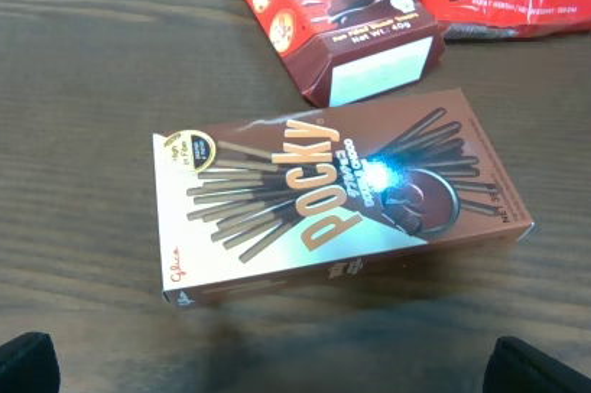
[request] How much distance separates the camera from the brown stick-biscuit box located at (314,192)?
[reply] 19.4 centimeters from the camera.
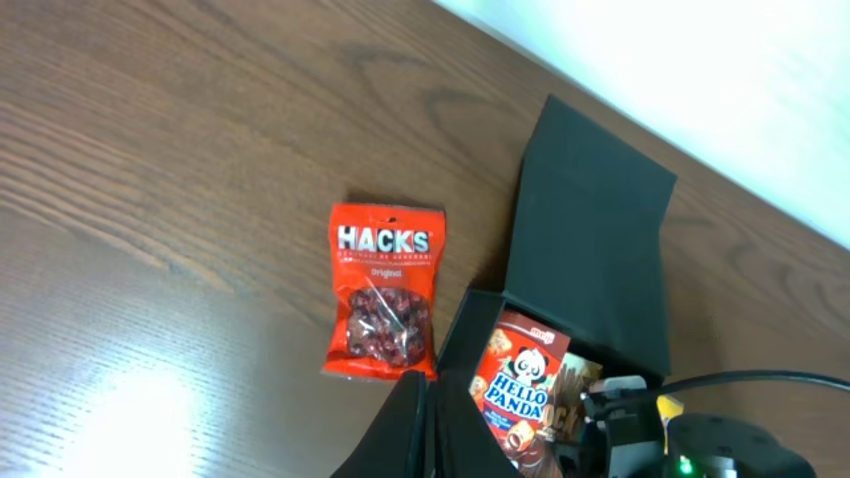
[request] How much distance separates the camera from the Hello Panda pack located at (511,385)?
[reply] 36.7 centimeters from the camera.
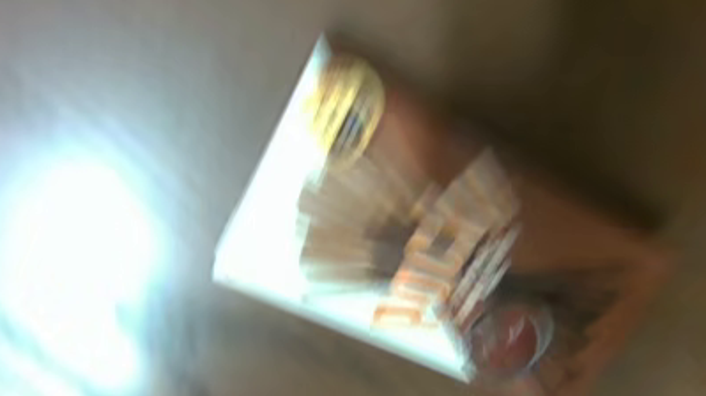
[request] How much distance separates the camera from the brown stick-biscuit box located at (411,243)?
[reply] 19.3 centimeters from the camera.
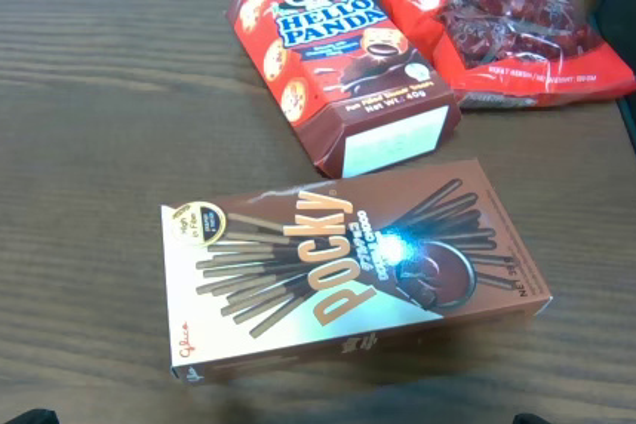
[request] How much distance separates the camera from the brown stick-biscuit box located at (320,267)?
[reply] 19.4 centimeters from the camera.
